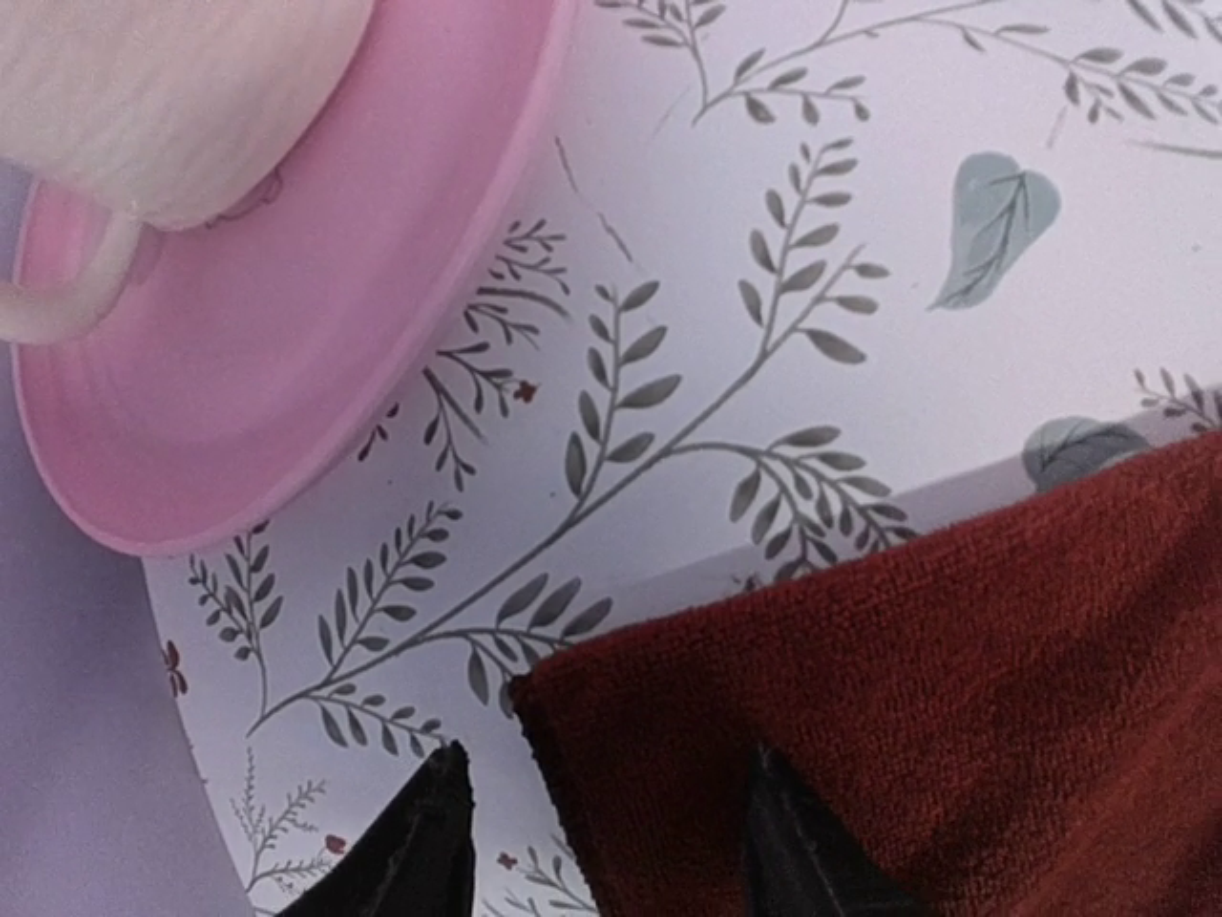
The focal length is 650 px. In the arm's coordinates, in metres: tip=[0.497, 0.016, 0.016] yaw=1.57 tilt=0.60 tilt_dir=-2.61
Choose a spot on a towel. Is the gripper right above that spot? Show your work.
Towel: pixel (990, 692)
Where the gripper would land: (621, 762)
Gap right in the image ≈ 0.058 m
Gap up in the image ≈ 0.015 m
Image right, in the arm's axes = (cos(yaw), sin(yaw)) = (cos(1.57), sin(1.57)) = (0.001, 1.000)
Image up, in the arm's axes = (-sin(yaw), cos(yaw)) = (-1.000, 0.001)
Move = gap right * image right + gap up * image up = 0.058 * (0.001, 1.000) + 0.015 * (-1.000, 0.001) = (-0.015, 0.058) m
Target = tip + move = (0.497, 0.016) + (-0.015, 0.058) = (0.482, 0.074) m
Distance to move = sqrt((-0.015)^2 + 0.058^2) = 0.060 m
Lined up (within 0.02 m)? 0.060 >= 0.02, so no
